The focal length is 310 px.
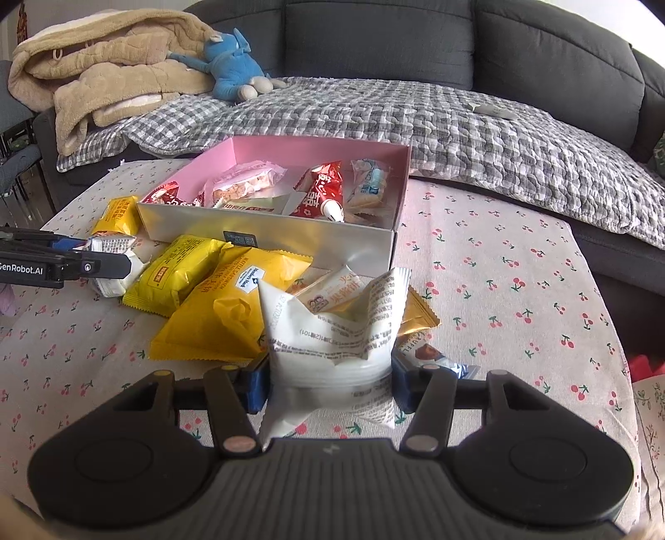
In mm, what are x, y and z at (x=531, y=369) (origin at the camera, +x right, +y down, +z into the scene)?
(140, 61, 176)

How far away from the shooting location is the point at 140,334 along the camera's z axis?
0.202m

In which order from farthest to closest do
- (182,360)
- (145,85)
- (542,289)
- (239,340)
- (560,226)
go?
(145,85) > (560,226) > (542,289) > (182,360) > (239,340)

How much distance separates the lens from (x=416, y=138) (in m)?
0.364

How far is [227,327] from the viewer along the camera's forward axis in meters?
0.163

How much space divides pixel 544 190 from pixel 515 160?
2.17 inches

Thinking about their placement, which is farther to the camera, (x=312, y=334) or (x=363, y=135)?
(x=363, y=135)

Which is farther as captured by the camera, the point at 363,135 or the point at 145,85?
the point at 145,85

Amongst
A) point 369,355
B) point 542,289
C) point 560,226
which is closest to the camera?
point 369,355

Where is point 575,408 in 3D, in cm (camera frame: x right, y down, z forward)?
(16.9, 8.7, 14.9)

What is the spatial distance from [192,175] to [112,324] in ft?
0.685

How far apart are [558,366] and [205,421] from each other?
240mm

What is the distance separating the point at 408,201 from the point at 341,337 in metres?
0.257

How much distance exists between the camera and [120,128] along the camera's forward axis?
1.839 feet

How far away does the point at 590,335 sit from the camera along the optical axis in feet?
0.627

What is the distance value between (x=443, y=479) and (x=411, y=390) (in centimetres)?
4.9

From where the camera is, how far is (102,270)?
6.83 inches

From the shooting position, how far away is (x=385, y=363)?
4.22 inches

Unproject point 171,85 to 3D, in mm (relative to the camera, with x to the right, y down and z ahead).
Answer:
(-438, -543, 641)

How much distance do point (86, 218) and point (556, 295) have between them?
0.603 metres

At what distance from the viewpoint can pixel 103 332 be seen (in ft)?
0.696

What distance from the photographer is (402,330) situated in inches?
7.25

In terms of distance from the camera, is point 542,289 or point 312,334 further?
point 542,289
